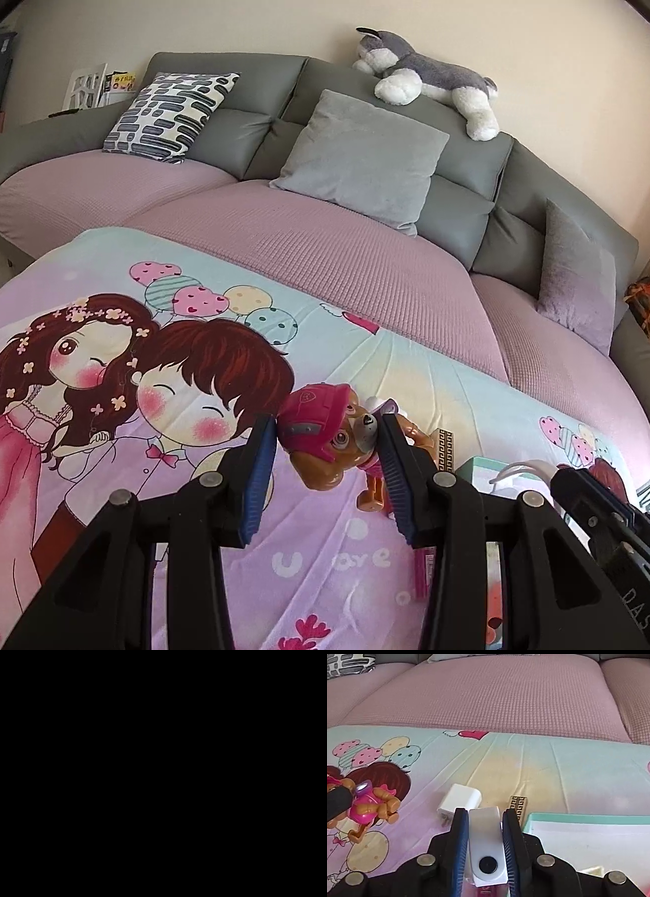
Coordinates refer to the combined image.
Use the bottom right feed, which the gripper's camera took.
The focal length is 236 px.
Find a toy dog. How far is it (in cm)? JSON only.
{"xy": [371, 800], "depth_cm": 17.2}
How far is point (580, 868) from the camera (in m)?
0.208
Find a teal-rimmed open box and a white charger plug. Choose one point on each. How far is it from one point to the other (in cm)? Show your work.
Teal-rimmed open box: pixel (612, 818), depth ≈ 21.9 cm
White charger plug: pixel (458, 798), depth ≈ 28.3 cm
Gap across the image ≈ 16.8 cm
Depth gap = 28.3 − 21.9 = 6.4 cm
Straight-line distance = √(gap across the image² + depth gap²) = √(16.8² + 6.4²) = 18.0 cm
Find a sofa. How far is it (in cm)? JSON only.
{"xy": [517, 689], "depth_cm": 54.8}
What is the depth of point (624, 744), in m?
0.349
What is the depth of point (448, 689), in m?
0.607
